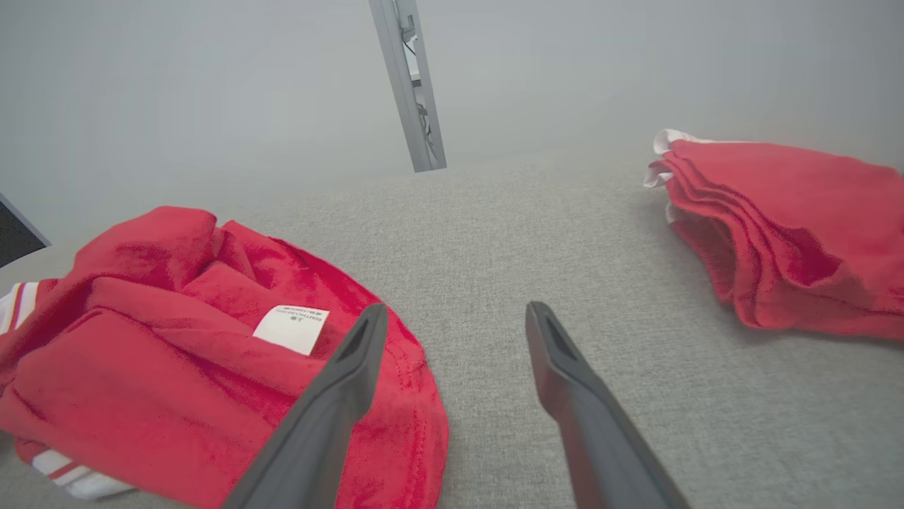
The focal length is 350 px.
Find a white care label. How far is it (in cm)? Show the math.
Position in the image: (290, 326)
Opposite edges: (265, 315), (318, 333)
Apparent size = √((318 - 265)² + (333 - 315)²) = 56 px
Actual size ≈ 2.6 cm
Distance from the camera = focal length · actual size / apparent size = 350 · 2.6 / 56 = 16.2 cm
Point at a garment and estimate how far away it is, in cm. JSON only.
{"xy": [152, 394], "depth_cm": 13.7}
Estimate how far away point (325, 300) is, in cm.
22.5
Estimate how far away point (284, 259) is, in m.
0.247
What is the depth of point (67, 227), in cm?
82.9
